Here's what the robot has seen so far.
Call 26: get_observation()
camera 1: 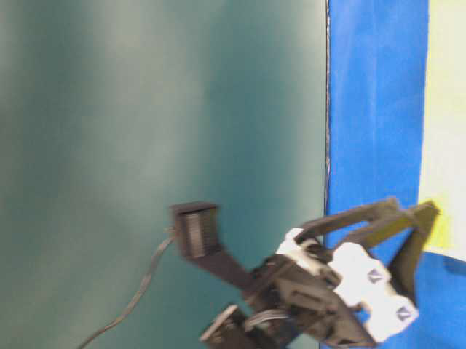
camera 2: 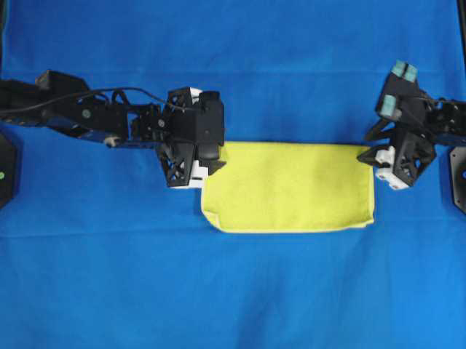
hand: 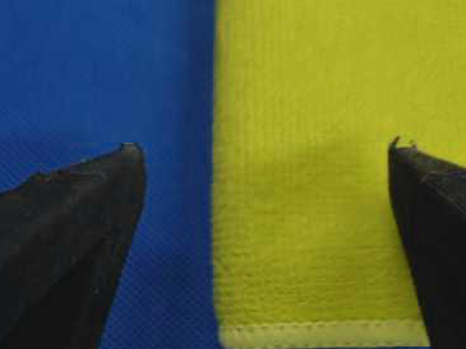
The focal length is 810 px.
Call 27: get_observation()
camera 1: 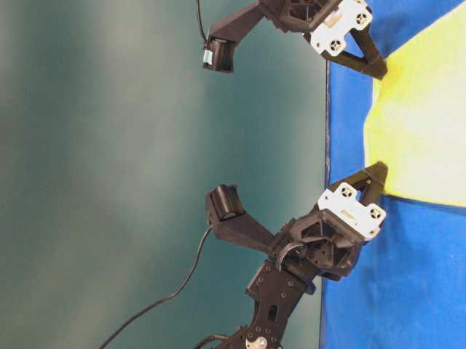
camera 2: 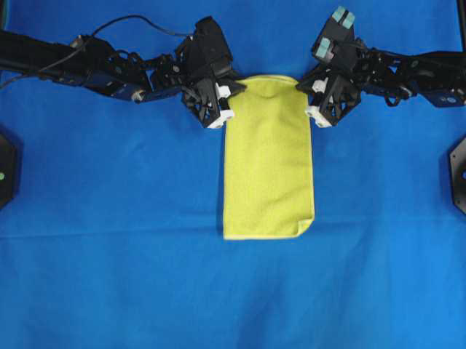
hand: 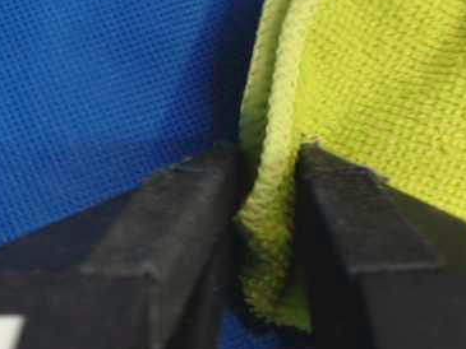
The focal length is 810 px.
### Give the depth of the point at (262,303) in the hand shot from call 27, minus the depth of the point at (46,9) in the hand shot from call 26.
-0.037m.

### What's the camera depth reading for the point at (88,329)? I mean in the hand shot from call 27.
0.078m.

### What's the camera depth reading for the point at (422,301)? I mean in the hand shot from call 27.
0.082m.

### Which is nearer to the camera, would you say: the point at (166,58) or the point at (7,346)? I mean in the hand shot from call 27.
The point at (7,346).

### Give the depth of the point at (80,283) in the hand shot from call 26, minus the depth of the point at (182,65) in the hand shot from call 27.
-0.024m.

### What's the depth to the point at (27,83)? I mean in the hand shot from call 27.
0.158m.

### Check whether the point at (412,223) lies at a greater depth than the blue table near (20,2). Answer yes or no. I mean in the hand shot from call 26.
No.

